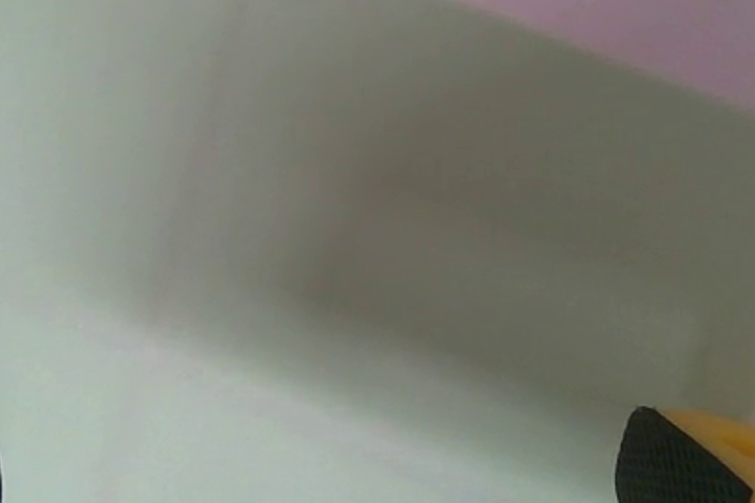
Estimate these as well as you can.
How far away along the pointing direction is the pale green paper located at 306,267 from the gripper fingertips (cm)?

Approx. 3.8 cm.

